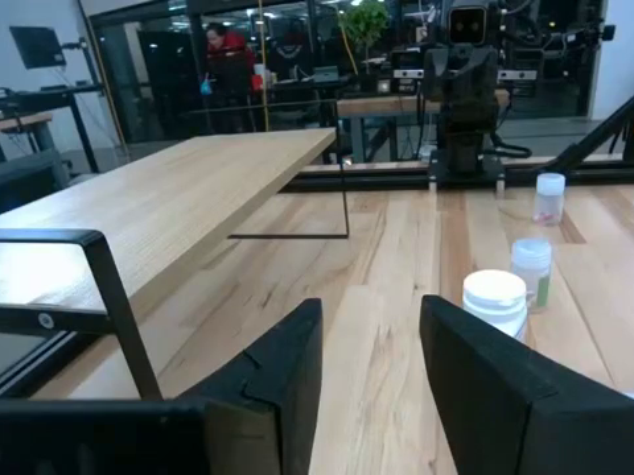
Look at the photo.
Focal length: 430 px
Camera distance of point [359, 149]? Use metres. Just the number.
2.251

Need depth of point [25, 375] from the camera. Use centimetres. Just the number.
36.4

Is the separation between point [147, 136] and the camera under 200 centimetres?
no

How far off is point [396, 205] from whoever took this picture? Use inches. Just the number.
27.4

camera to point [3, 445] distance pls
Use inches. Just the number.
1.4

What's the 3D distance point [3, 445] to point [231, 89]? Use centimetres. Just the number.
338.2

